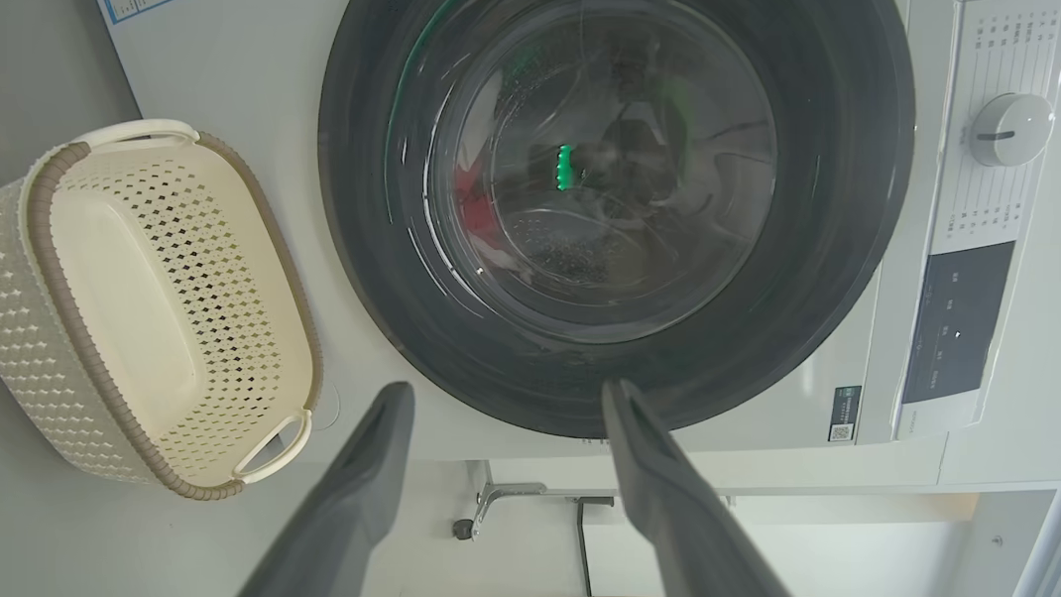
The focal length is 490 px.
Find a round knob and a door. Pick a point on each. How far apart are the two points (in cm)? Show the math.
Round knob: pixel (1009, 129), depth ≈ 34.0 cm
Door: pixel (856, 160), depth ≈ 35.1 cm
Difference in the image plane ≈ 11.8 cm
Depth difference = 35.1 − 34.0 = 1.1 cm
Total distance = √(difference in the image plane² + depth difference²) = √(11.8² + 1.1²) = 11.9 cm
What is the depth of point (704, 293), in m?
0.434
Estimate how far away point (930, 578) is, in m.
2.644
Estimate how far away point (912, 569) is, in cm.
267.5
